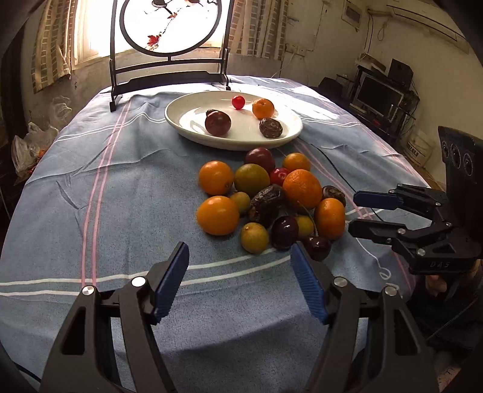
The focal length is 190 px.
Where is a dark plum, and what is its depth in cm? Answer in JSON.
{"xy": [218, 122], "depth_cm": 26.9}
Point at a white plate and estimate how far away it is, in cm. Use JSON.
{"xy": [193, 133], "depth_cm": 23.5}
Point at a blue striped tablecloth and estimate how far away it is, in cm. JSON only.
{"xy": [106, 196], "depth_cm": 18.3}
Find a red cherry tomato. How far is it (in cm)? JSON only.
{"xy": [238, 102], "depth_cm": 37.7}
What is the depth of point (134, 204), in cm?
18.3
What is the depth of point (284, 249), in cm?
17.0
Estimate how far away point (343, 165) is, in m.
0.292
